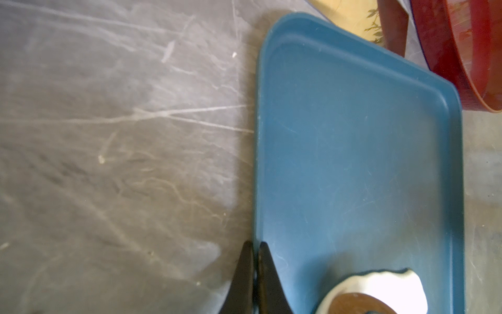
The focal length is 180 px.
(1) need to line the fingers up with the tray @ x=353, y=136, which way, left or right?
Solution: right
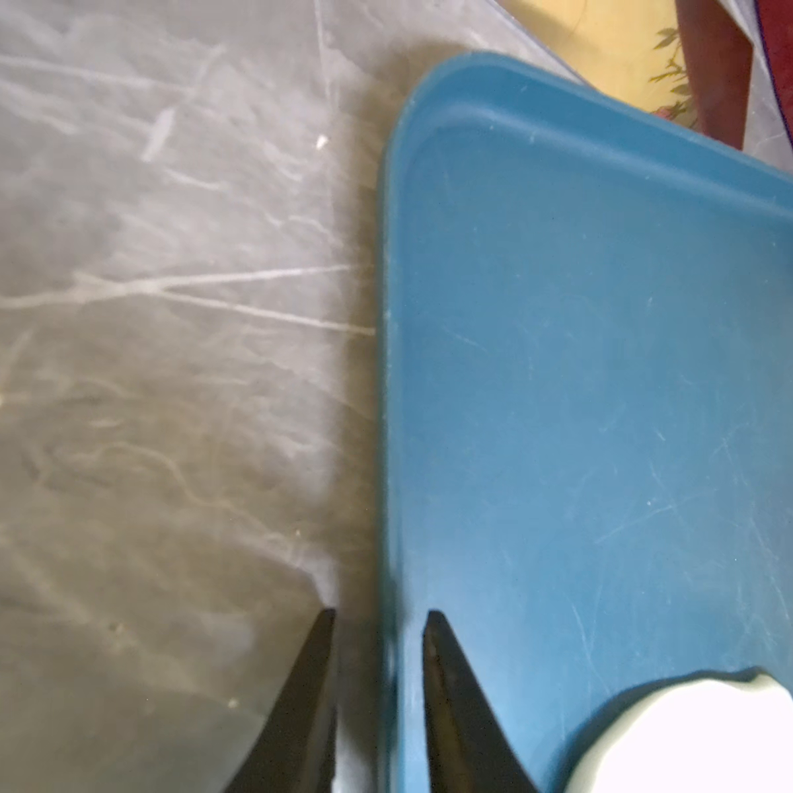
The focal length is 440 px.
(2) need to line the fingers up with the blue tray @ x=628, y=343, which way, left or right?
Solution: right
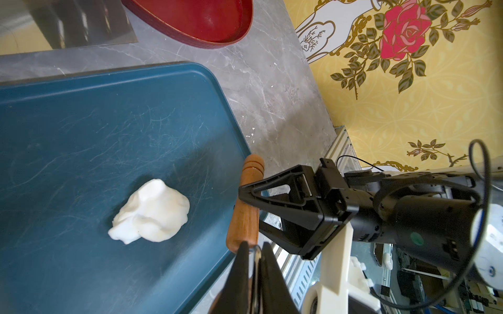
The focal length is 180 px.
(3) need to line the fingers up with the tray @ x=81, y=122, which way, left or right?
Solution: left
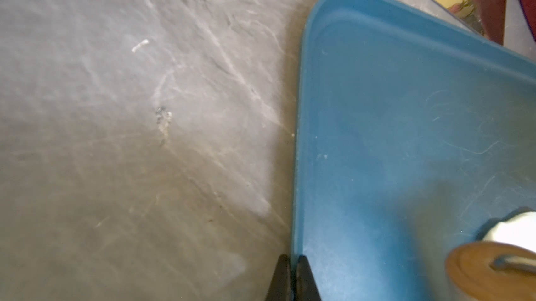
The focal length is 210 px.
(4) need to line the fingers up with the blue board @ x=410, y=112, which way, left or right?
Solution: right
